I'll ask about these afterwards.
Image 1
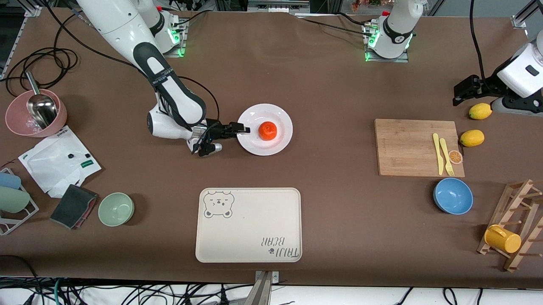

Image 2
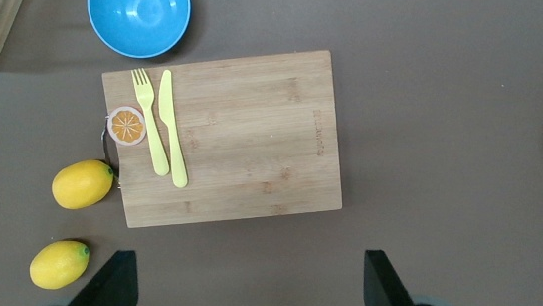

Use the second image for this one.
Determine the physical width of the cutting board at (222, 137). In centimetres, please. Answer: Best guess: 32.5 centimeters.
